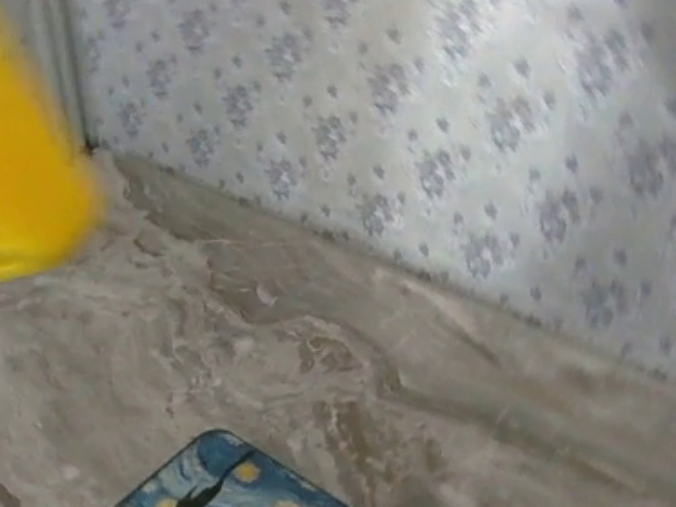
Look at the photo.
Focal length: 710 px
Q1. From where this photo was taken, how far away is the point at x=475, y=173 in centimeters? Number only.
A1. 62.9

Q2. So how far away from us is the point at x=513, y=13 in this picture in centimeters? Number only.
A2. 55.4

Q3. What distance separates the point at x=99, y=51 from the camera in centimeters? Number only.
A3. 84.3

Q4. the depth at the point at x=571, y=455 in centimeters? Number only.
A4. 50.7

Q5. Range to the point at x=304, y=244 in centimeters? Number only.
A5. 72.0

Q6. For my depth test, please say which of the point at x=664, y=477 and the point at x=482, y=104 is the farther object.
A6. point at x=482, y=104

